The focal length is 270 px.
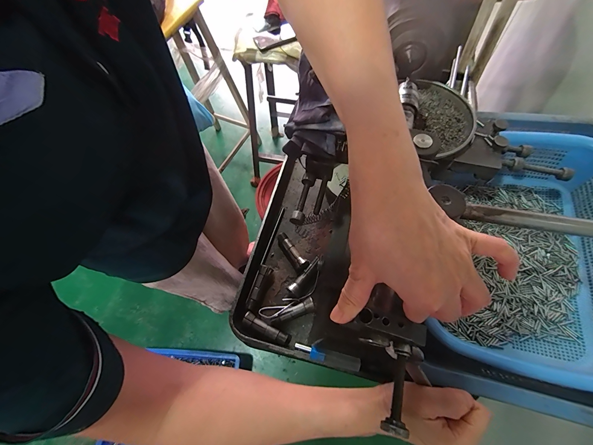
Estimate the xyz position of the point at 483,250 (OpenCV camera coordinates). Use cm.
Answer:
(12.4, 1.9, 18.1)

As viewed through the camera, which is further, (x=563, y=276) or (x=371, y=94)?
(x=563, y=276)

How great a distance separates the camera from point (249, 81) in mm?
936

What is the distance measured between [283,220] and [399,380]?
35.7 centimetres

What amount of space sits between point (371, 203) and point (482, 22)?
0.738 metres

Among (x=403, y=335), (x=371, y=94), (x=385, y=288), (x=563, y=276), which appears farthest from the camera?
(x=563, y=276)

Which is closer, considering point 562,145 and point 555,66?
point 562,145

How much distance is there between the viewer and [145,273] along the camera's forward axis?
0.462 metres

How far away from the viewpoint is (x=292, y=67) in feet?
2.654

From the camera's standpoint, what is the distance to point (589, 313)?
36.0 cm

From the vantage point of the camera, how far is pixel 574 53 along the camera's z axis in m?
1.017

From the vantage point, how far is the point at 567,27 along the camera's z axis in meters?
0.997

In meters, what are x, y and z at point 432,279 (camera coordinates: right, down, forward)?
(0.079, 0.033, 0.159)

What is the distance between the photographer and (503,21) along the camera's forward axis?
532 mm

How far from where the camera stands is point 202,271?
573 mm

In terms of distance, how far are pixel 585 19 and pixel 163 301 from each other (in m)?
1.864

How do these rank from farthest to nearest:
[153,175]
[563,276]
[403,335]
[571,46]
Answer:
[571,46]
[563,276]
[153,175]
[403,335]

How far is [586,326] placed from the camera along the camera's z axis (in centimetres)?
35.7

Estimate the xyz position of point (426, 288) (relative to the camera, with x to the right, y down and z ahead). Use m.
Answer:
(0.077, 0.039, 0.161)

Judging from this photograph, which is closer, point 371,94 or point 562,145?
point 371,94

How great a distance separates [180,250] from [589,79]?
151.7cm

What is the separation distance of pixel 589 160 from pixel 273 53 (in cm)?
74.0

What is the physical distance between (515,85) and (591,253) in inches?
50.37
